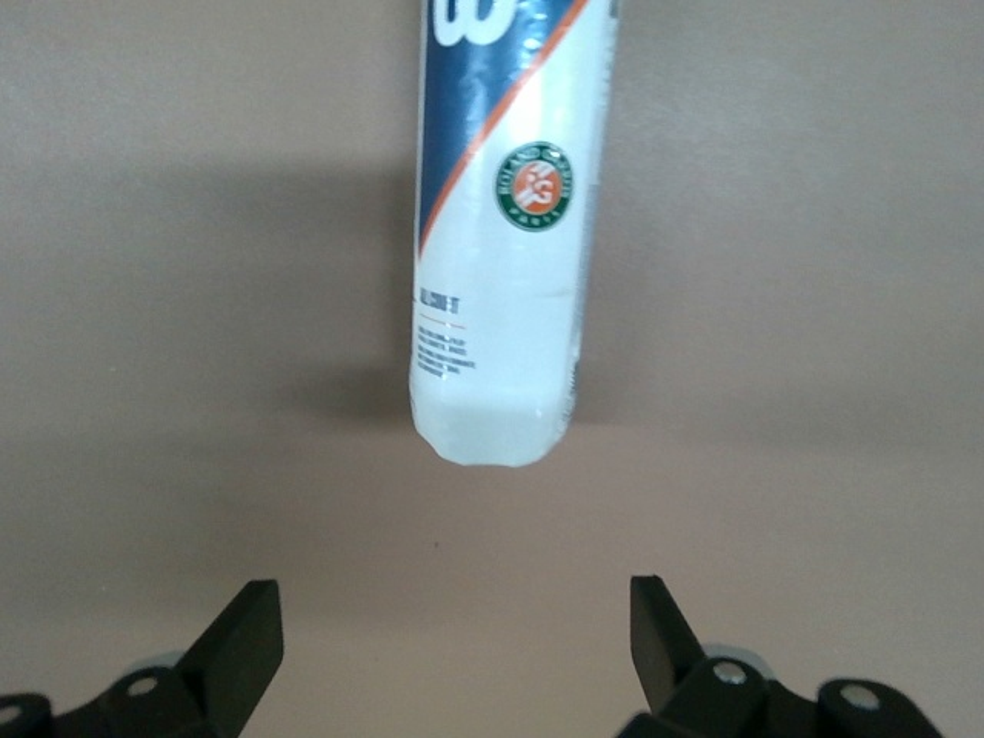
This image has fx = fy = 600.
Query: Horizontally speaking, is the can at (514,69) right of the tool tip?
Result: Yes.
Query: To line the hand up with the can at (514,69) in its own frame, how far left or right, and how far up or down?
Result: 1.7 cm to the right, then 15.5 cm up.
